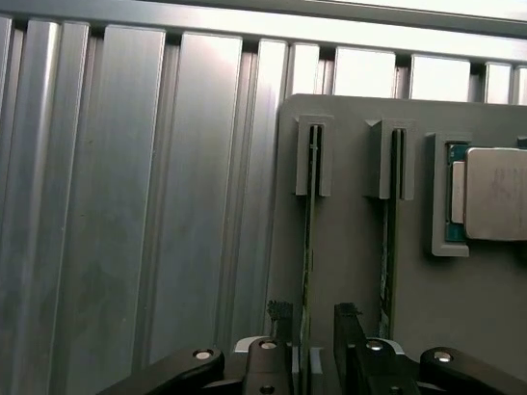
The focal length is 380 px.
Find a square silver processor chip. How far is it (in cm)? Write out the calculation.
Position in the image: (504, 177)
Edges: (504, 240), (506, 149)
Size in the image = sqrt((506 - 504)^2 + (240 - 149)^2) = 91 px
Physical size ≈ 4.2 cm
Depth = focal length * physical size / size in the image = 380 * 4.2 / 91 = 17.5 cm
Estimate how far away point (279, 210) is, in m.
0.188
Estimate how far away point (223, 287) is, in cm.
19.0
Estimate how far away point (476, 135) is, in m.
0.189
